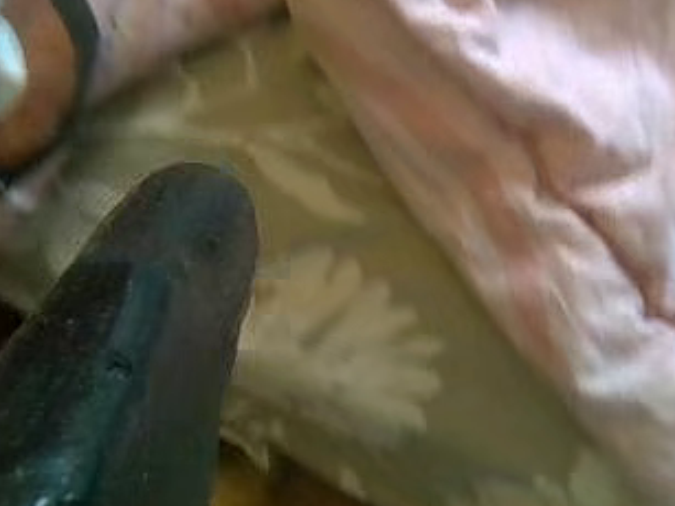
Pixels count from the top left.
Query: Looking at this photo, what's the depth of the spot at 401,306 in cm? A rough figure will do.
Result: 30 centimetres
Query: For this image, is the spot at 319,262 less than 10 centimetres away from the camera? True or false?
Result: false
Query: For this image, determine the depth of the spot at 47,18. (Unit: cm) A rough figure will do.
Result: 28 centimetres
Query: I'd like the distance from the camera to the spot at 282,388. (Unit: cm) A rough figure will do.
Result: 33 centimetres
